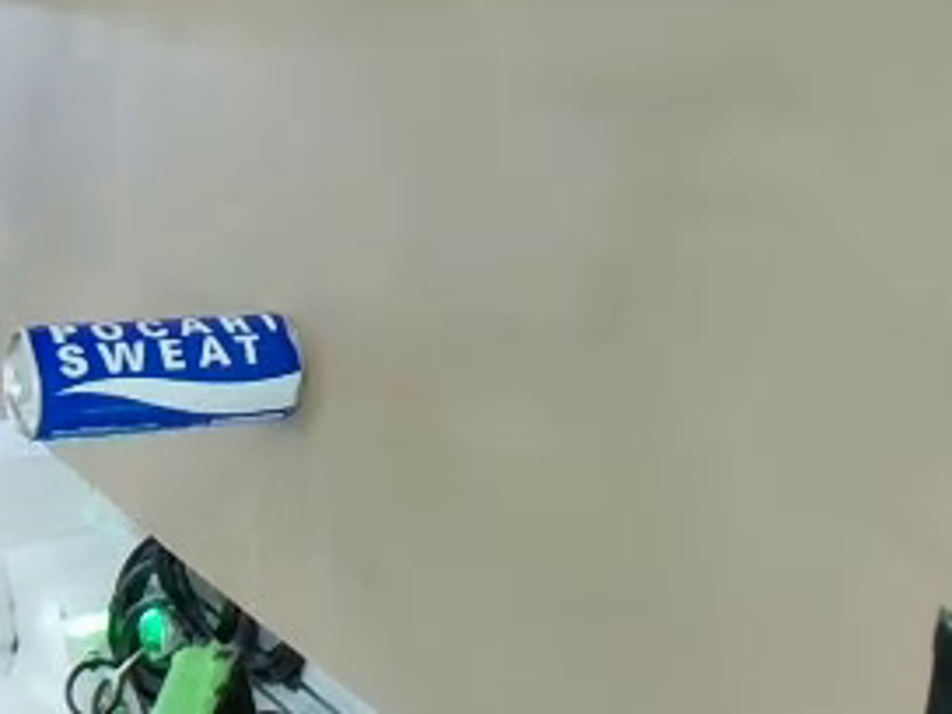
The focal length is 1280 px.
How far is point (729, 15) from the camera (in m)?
0.359
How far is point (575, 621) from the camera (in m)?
0.415
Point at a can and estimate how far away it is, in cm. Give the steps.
Pixel: (222, 369)
Endpoints: (4, 384), (297, 368)
Size in pixels = √((297 − 4)² + (384 − 368)²) = 293 px
Real size ≈ 12.5 cm
Distance = focal length × real size / size in pixels = 1280 × 12.5 / 293 = 54.6 cm
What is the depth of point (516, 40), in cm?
44.0
